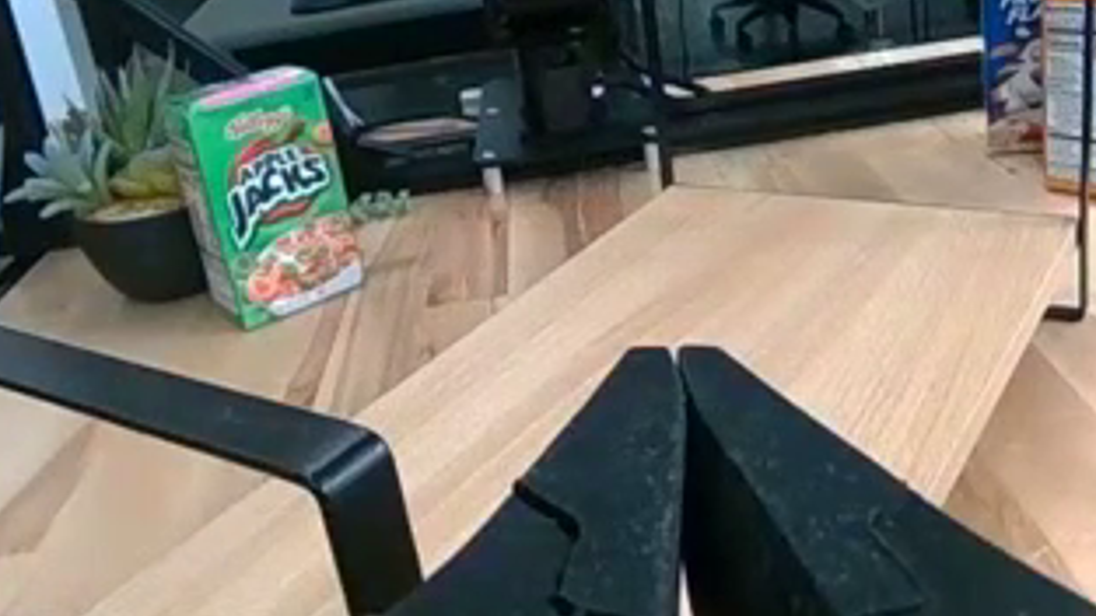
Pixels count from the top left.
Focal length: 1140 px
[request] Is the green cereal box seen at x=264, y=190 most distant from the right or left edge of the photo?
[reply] right
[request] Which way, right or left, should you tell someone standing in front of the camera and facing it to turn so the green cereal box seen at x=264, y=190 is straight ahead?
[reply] right
